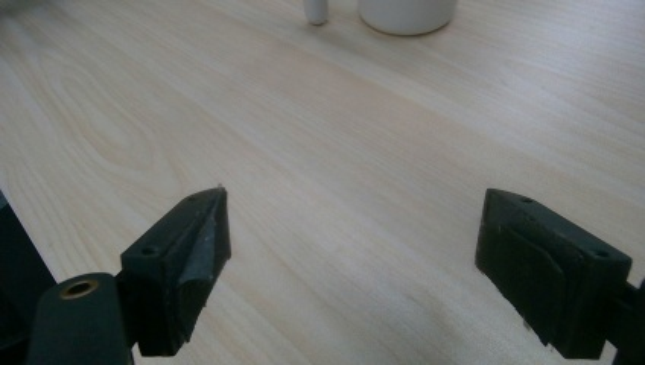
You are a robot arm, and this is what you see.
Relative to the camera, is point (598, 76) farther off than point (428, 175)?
yes

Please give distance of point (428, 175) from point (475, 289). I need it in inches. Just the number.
2.2

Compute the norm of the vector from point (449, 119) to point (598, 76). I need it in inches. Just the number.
3.8

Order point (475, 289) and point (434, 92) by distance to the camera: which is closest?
point (475, 289)

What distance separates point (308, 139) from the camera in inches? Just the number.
7.2

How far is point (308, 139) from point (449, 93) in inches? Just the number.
3.5

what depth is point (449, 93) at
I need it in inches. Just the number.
7.7

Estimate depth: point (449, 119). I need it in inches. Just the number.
7.2

